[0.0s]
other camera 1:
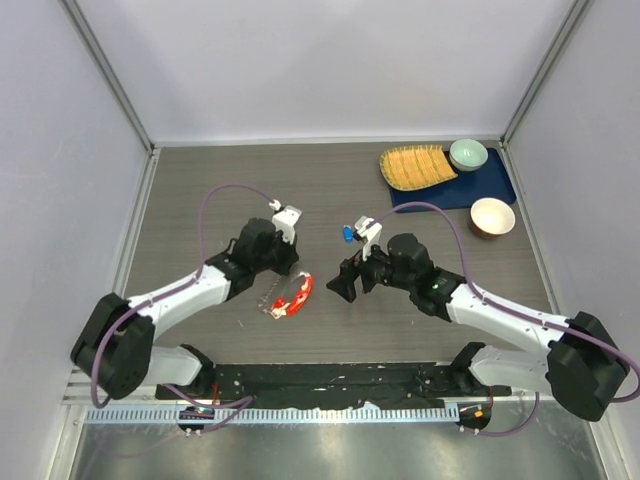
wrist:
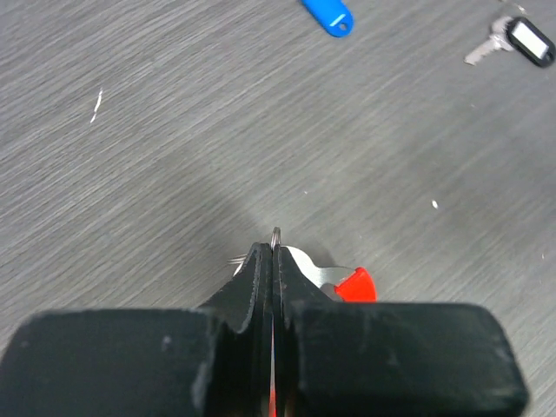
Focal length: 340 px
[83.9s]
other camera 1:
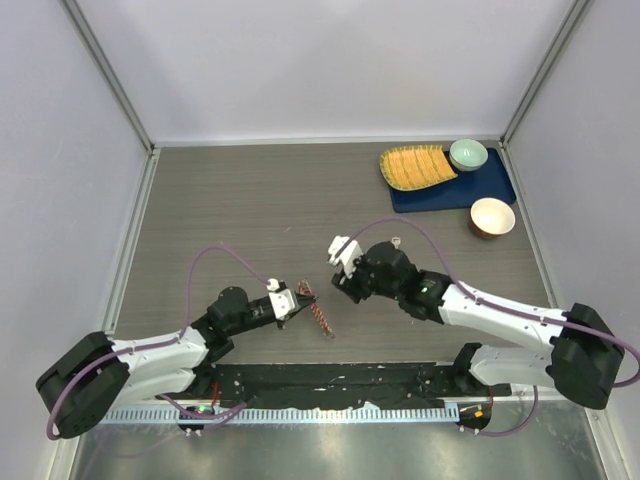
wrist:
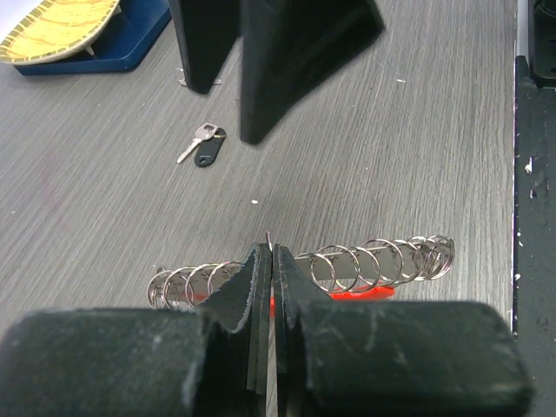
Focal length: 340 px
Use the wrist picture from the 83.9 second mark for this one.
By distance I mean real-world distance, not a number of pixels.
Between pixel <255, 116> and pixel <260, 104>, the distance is 0.7 cm.
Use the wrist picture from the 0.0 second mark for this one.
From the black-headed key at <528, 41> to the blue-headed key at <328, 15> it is 15.9 cm.
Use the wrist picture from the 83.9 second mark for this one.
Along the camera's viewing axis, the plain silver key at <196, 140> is 33.5 cm out.
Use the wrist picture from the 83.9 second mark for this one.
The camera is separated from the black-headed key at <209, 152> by 32.3 cm.
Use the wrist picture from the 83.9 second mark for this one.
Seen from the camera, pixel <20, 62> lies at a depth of 43.5 cm.
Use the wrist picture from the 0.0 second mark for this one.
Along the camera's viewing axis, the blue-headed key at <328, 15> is 23.8 cm out.
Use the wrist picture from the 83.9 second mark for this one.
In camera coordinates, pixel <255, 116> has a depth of 14.9 cm.
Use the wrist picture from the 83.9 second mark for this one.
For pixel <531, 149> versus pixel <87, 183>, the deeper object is pixel <87, 183>.
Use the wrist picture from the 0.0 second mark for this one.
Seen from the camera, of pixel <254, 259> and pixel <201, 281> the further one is pixel <201, 281>.
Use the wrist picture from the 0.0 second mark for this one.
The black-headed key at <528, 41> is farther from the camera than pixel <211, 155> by 3.4 cm.
